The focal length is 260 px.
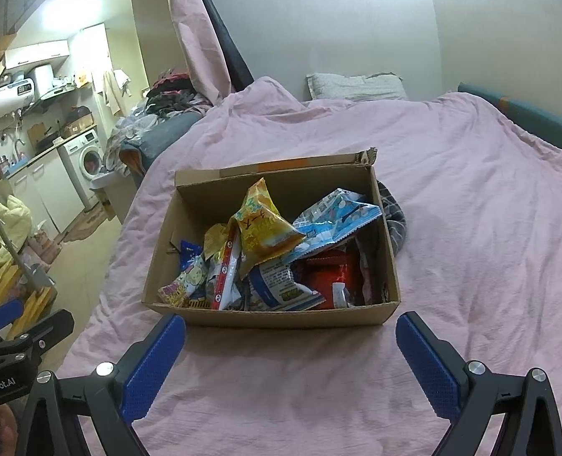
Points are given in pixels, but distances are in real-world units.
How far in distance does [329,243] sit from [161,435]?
288mm

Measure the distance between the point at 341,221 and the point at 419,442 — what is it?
0.243 m

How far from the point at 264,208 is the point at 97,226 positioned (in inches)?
88.06

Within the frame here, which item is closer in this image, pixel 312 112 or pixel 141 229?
pixel 141 229

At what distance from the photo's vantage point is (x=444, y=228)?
37.3cm

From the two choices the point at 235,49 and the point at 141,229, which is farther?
the point at 235,49

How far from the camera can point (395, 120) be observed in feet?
2.881

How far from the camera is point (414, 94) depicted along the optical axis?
4.758ft

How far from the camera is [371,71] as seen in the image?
1418mm

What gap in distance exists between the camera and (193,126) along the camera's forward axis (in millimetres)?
762

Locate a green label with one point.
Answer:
(287, 297)

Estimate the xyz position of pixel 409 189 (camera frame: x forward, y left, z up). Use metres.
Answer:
(0.485, -0.266, 0.083)

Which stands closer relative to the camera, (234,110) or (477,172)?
(477,172)

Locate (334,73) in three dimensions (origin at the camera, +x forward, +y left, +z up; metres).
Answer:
(1.459, -0.343, 1.028)

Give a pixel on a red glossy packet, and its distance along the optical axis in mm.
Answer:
[334,274], 288 mm

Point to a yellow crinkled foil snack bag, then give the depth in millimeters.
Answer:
[265, 222], 270 millimeters

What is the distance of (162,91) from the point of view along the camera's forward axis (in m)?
0.946

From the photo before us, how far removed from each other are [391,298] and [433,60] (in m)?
1.901

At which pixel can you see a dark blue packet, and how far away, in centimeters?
[188,253], 35.5 centimeters

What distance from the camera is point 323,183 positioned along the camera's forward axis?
340 mm

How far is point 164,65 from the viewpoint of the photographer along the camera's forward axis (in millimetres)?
1301

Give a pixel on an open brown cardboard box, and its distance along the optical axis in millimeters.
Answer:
(272, 318), 248 millimeters

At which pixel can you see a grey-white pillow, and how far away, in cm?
[355, 85], 138.8 cm
